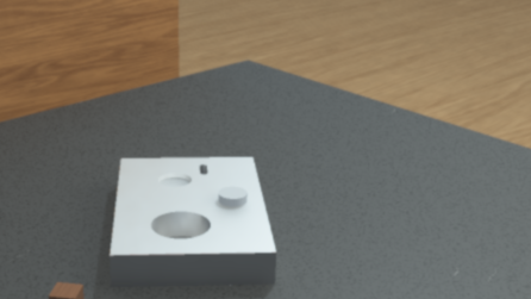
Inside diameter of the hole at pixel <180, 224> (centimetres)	4.8
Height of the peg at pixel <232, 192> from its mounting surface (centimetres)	0.7
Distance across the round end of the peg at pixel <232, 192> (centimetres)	2.5
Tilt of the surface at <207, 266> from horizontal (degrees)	90
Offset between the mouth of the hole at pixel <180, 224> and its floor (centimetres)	2.3
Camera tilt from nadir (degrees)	68
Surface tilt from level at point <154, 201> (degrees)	0
